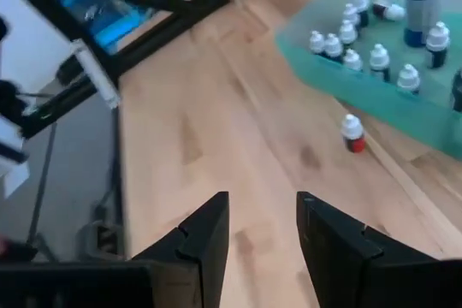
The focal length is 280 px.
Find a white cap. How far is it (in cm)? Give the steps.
Pixel: (408, 77)
Endpoints: (399, 74), (419, 79)
Apparent size = √((419 − 399)² + (79 − 74)²) = 21 px
Physical size ≈ 1.9 cm
Depth = focal length × physical size / apparent size = 280 × 1.9 / 21 = 25.3 cm
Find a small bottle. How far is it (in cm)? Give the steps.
Pixel: (438, 34)
Endpoints: (438, 22), (438, 67)
Apparent size = 67 − 22 = 45 px
Physical size ≈ 4.7 cm
Depth = focal length × physical size / apparent size = 280 × 4.7 / 45 = 29.2 cm
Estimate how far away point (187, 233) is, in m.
0.070
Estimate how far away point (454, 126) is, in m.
0.214
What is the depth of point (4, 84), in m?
0.607
